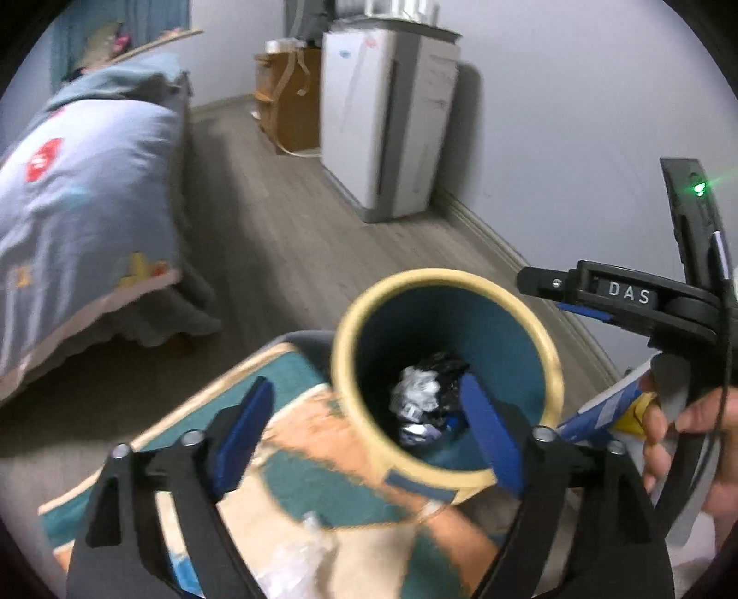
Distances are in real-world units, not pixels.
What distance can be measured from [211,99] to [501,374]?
298.3cm

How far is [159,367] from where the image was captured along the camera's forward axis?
1.592ft

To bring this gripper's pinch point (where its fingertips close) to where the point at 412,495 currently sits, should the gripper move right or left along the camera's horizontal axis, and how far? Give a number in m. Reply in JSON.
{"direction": "right", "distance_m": 0.039}

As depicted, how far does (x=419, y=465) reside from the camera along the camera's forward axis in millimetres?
208

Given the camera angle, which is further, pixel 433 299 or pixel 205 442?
pixel 433 299

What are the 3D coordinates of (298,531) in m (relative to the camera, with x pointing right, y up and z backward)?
(-0.063, -0.203, -0.187)

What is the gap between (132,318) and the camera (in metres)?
0.330

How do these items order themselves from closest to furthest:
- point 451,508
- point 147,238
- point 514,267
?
point 451,508 → point 147,238 → point 514,267

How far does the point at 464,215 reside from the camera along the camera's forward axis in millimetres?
808

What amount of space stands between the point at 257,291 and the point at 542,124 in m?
0.783

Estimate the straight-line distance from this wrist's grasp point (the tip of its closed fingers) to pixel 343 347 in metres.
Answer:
0.144

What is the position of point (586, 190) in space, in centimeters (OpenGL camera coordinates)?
(46.8, 24.5, -44.3)

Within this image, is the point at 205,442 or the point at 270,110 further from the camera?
the point at 270,110

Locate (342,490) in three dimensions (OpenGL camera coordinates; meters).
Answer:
(-0.025, -0.167, -0.214)

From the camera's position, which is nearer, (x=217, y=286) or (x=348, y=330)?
(x=348, y=330)

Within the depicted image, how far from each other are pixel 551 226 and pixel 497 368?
42.1 cm

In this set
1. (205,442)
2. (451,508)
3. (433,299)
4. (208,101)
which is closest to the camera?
(205,442)

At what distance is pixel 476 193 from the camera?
746 mm

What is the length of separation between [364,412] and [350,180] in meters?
0.746

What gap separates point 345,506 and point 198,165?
1.436m

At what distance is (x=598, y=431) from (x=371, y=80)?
2.705 ft

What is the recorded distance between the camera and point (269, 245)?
73.4 cm

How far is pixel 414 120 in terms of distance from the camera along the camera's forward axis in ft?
1.994

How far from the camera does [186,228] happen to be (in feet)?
1.777

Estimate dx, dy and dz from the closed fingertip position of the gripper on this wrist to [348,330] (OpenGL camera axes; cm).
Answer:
(-2.0, 0.9, -15.4)

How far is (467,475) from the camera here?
8.00 inches

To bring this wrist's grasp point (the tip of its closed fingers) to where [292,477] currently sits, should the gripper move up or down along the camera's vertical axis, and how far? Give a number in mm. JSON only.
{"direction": "down", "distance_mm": 123}
